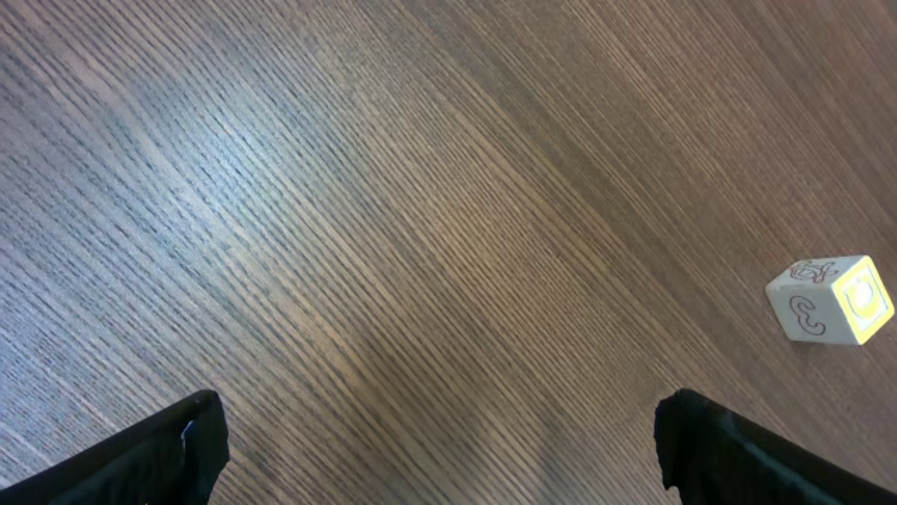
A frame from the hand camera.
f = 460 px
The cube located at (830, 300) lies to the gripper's right.
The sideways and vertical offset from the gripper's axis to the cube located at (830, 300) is 0.166 m right and 0.032 m down.
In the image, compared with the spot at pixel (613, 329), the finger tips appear lower.
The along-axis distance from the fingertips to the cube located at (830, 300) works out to 0.096 m.
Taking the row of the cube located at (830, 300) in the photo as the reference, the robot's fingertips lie below it.
